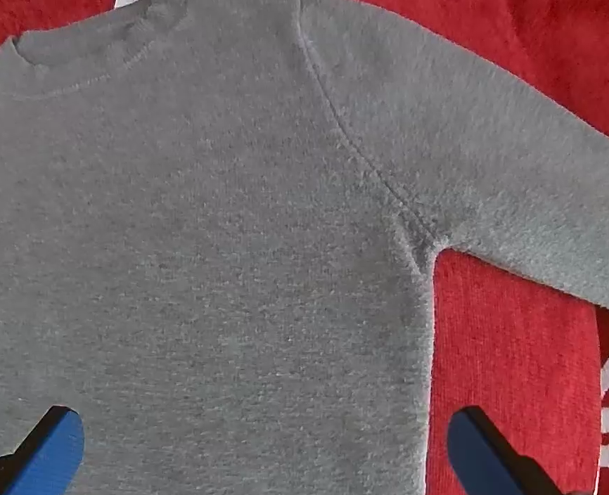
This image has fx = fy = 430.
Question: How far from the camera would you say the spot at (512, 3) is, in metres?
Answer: Approximately 0.281m.

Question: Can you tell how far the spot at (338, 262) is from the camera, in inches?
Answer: Approximately 8.3in.

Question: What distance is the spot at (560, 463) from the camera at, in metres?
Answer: Approximately 0.193m.

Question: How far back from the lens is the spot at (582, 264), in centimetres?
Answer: Approximately 21.2cm.

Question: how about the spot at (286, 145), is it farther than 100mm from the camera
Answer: Yes.

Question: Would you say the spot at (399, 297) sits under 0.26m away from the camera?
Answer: Yes.

